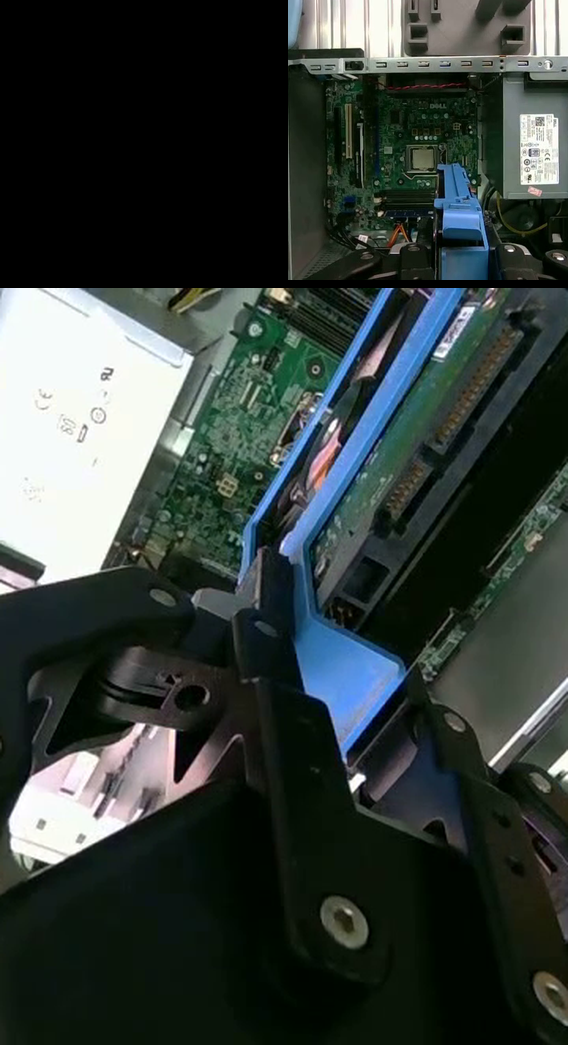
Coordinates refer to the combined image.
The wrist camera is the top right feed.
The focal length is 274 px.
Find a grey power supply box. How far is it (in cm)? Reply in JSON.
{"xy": [536, 141], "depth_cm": 29.8}
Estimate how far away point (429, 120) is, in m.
0.439
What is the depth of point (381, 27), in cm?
44.9
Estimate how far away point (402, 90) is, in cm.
29.6
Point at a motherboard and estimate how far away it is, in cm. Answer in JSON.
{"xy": [416, 154], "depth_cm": 43.6}
